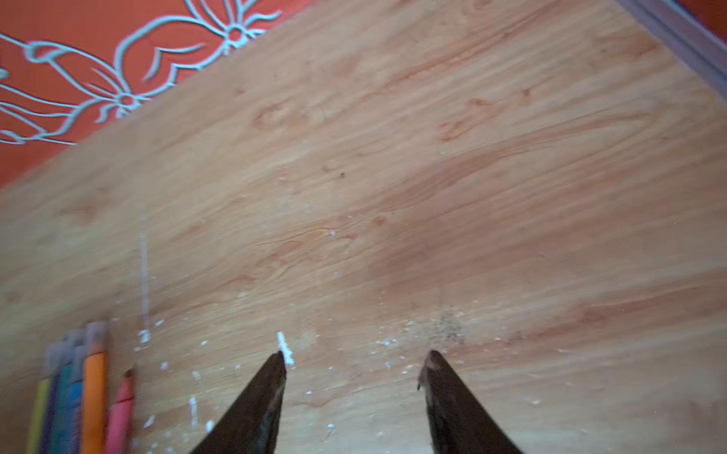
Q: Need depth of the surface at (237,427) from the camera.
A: 0.062 m
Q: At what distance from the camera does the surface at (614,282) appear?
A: 0.169 m
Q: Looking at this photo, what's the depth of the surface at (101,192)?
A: 0.389 m
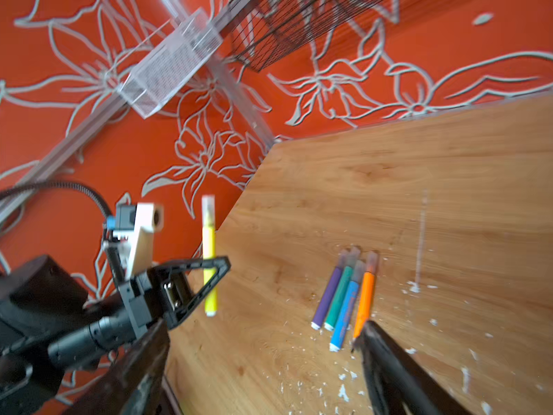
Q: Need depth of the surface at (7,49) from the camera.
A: 0.435 m
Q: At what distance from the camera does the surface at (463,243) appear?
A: 0.340 m
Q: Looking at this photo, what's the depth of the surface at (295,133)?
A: 0.824 m
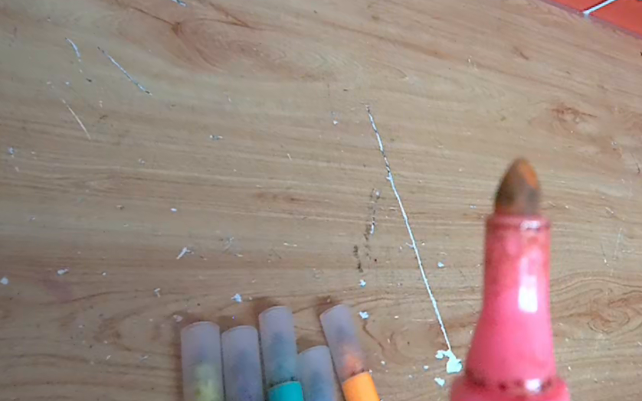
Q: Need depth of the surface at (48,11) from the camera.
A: 0.340 m
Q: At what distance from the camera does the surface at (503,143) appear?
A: 0.397 m
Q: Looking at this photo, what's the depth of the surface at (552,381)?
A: 0.056 m
